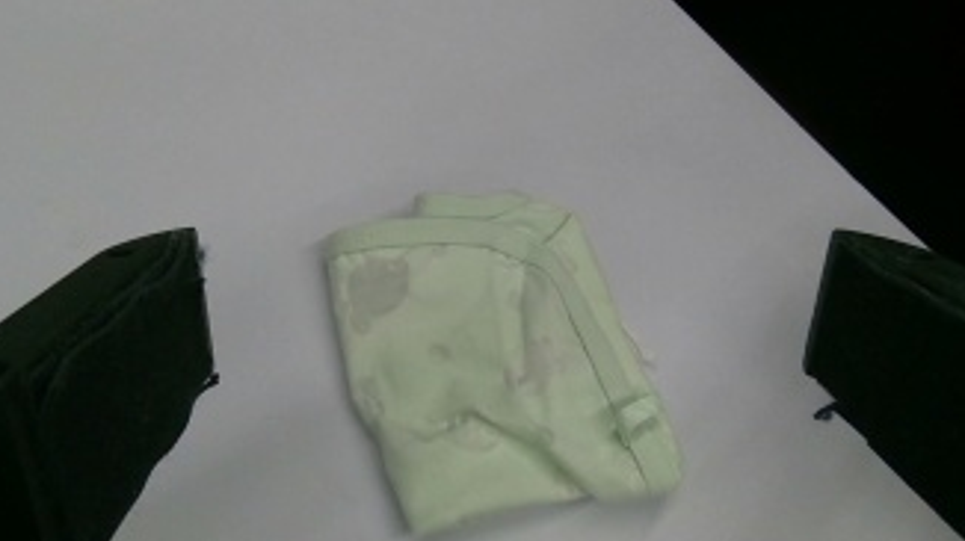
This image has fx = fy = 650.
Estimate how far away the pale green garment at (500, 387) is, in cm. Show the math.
True size ≈ 12.7 cm
Edge pixels: (420, 200), (550, 501)
Size in the image = √((550 - 420)² + (501 - 200)²) = 328 px
Depth = focal length × true size / size in the image = 650 × 12.7 / 328 = 25.2 cm
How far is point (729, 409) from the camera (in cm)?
29.1
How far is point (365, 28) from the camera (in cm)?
33.8
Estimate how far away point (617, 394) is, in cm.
24.6
